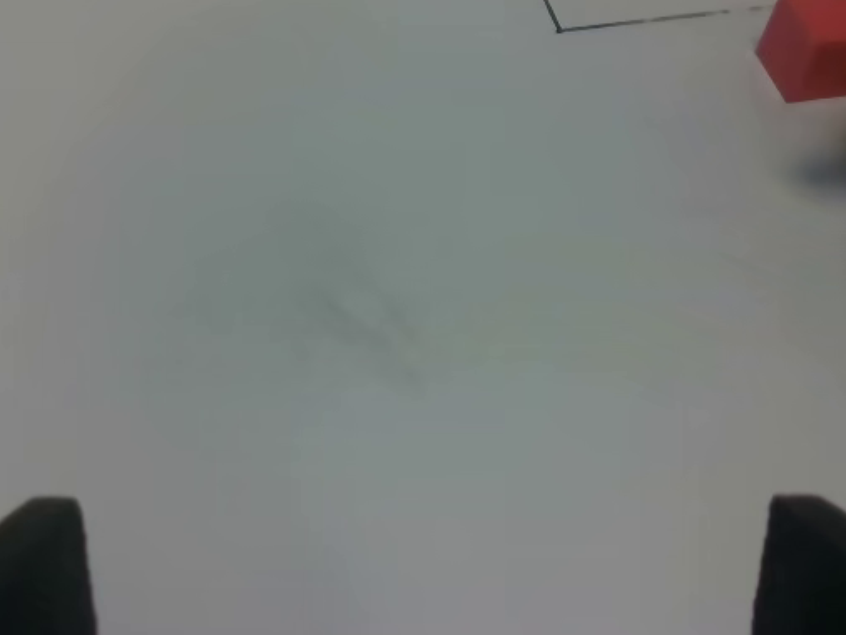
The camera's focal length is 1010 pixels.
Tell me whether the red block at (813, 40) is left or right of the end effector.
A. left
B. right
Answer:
B
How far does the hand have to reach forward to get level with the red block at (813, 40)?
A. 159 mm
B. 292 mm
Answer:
B
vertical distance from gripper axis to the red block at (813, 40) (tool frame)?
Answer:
Up by 8 mm.
